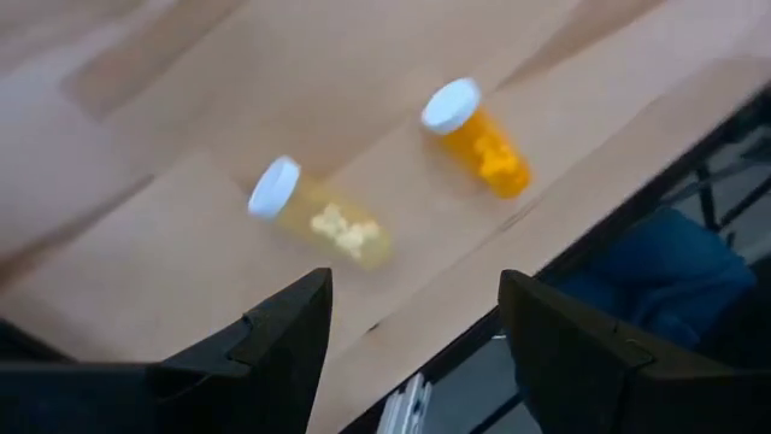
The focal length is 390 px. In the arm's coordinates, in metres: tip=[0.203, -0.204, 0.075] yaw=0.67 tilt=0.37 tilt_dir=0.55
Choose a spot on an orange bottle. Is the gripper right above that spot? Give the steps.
Orange bottle: at (478, 138)
Going straight down, the gripper lands at: (339, 191)
Gap right in the image ≈ 0.066 m
Gap up in the image ≈ 0.024 m
Image right, in the arm's axes = (cos(yaw), sin(yaw)) = (cos(0.67), sin(0.67)) = (0.784, 0.621)
Image up, in the arm's axes = (-sin(yaw), cos(yaw)) = (-0.621, 0.784)
Move = gap right × image right + gap up × image up = 0.066 × (0.784, 0.621) + 0.024 × (-0.621, 0.784) = (0.037, 0.060) m
Target = tip + move = (0.203, -0.204) + (0.037, 0.060) = (0.240, -0.144) m
Distance to move = √(0.037² + 0.060²) = 0.070 m
Lined up (within 0.02 m)? 0.070 ≥ 0.02, so no
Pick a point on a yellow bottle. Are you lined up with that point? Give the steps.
Yellow bottle: at (321, 223)
Going straight down, the gripper lands at: (339, 191)
Gap right in the image ≈ -0.010 m
Gap up in the image ≈ -0.016 m
Image right, in the arm's axes = (cos(yaw), sin(yaw)) = (cos(0.67), sin(0.67)) = (0.784, 0.621)
Image up, in the arm's axes = (-sin(yaw), cos(yaw)) = (-0.621, 0.784)
Move = gap right × image right + gap up × image up = -0.010 × (0.784, 0.621) + (-0.016) × (-0.621, 0.784) = (0.002, -0.019) m
Target = tip + move = (0.203, -0.204) + (0.002, -0.019) = (0.205, -0.223) m
Distance to move = √(0.002² + (-0.019)²) = 0.019 m
Lined up (within 0.02 m)? 0.019 < 0.02, so yes
